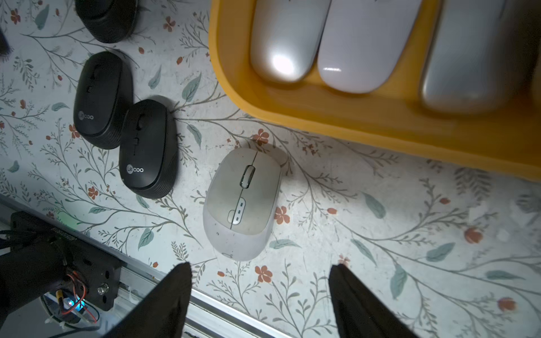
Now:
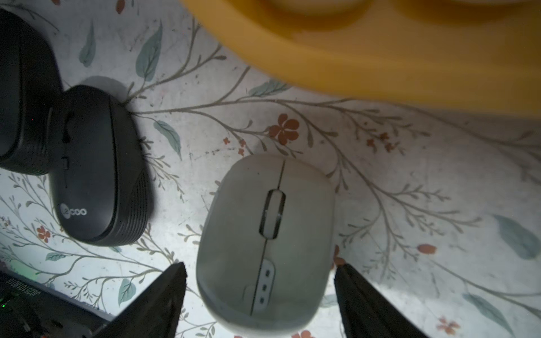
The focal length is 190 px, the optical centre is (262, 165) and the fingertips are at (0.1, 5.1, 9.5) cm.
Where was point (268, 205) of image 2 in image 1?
[245, 172]
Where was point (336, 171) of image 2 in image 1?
[286, 163]
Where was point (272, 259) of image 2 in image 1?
[244, 198]
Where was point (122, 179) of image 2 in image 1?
[166, 154]
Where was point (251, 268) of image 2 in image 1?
[233, 202]
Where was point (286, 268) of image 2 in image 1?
[251, 202]
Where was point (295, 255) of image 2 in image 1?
[256, 197]
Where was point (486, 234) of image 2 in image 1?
[360, 203]
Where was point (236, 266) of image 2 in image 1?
[226, 200]
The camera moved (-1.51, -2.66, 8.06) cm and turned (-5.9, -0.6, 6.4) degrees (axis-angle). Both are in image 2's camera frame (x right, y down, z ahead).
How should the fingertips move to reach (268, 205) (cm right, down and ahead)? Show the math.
In image 1: (245, 172)
Lens distortion: small
Without the rotation = (245, 172) rotated by (5.9, 0.6, -6.4) degrees = (247, 154)
Disparity in y = 154 - 205 = -51 px
Pixels from centre = 154 - 165 = -11 px
Depth = (focal length * move down - pixels from centre * move ahead) / disparity = (190 * (-2.66) - (-11) * 8.06) / (-51) = (-505.4 - (-88.66)) / (-51) = -416.74 / (-51) = 8.2 cm
Right of the camera = (x - centre x) * depth / focal length = (268 - 262) * 8.2 / 190 = 0.3 cm
Down from the camera = (y - centre y) * depth / focal length = (205 - 165) * 8.2 / 190 = 1.7 cm
From the fingertips = (right, down, depth) - fingertips = (0.3, 1.7, 8.2) - (0.1, 5.1, 9.5) = (0.2, -3.4, -1.3) cm
If I closed now, would that point be between the fingertips? no
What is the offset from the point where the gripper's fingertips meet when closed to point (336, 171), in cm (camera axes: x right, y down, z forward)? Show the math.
In image 1: (286, 163)
Lens distortion: small
Without the rotation = (286, 163) rotated by (5.9, 0.6, -6.4) degrees = (287, 141)
Disparity in x = 287 - 336 = -49 px
Pixels from centre = 287 - 262 = 25 px
Depth = (focal length * move right - pixels from centre * move ahead) / disparity = (190 * (-1.51) - 25 * 8.06) / (-49) = (-286.9 - 201.5) / (-49) = -488.4 / (-49) = 10.0 cm
Right of the camera = (x - centre x) * depth / focal length = (336 - 262) * 10.0 / 190 = 3.9 cm
Down from the camera = (y - centre y) * depth / focal length = (171 - 165) * 10.0 / 190 = 0.3 cm
From the fingertips = (right, down, depth) - fingertips = (3.9, 0.3, 10.0) - (0.1, 5.1, 9.5) = (3.8, -4.8, 0.5) cm
If I closed now, would that point be between the fingertips? no
